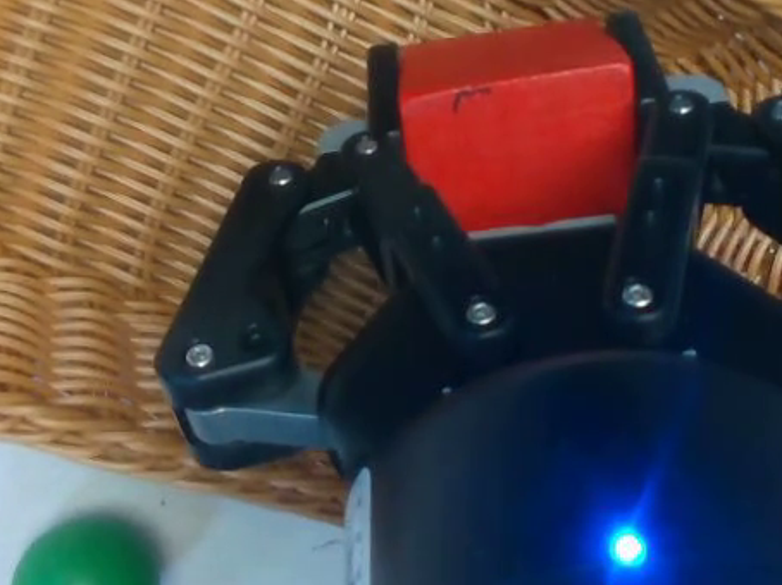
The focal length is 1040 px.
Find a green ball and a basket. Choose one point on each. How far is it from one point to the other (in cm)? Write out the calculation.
Green ball: pixel (93, 565), depth ≈ 32.4 cm
Basket: pixel (109, 0), depth ≈ 29.7 cm
Gap in the image plane ≈ 16.8 cm
Depth gap = 32.4 − 29.7 = 2.7 cm
Total distance = √(gap in the image plane² + depth gap²) = √(16.8² + 2.7²) = 17.0 cm
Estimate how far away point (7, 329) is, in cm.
28.6
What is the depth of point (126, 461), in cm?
27.7
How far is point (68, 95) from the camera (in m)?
0.301
